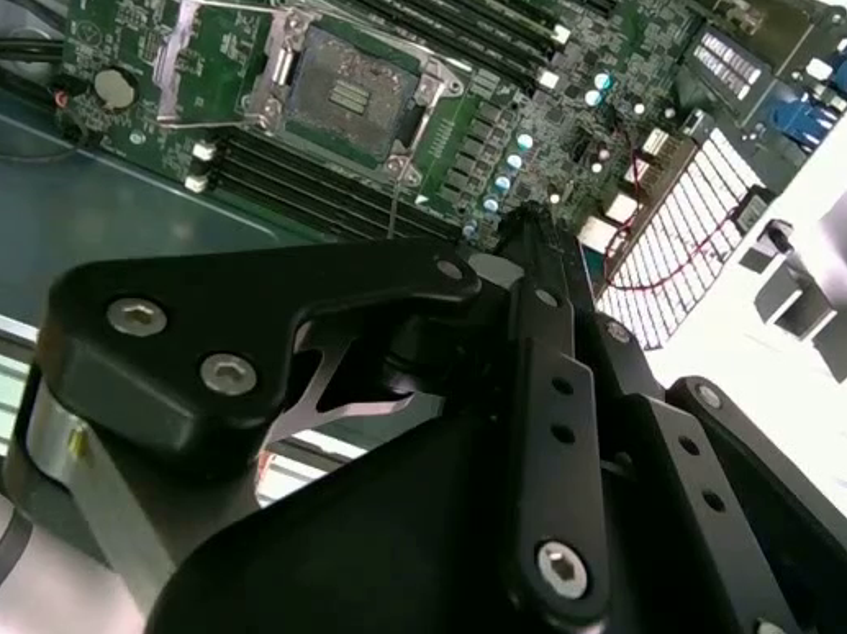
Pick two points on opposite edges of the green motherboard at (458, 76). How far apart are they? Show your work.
Actual size ≈ 31.8 cm
Edges: (67, 76), (674, 76)
Apparent size = 674 - 67 = 607 px
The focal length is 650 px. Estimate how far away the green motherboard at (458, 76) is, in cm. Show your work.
Depth = focal length * actual size / apparent size = 650 * 31.8 / 607 = 34.1 cm
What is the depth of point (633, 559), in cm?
8.1
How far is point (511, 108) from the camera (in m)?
0.340
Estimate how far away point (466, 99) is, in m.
0.338
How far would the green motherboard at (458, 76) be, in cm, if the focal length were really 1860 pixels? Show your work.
Depth = focal length * actual size / apparent size = 1860 * 31.8 / 607 = 97.4 cm
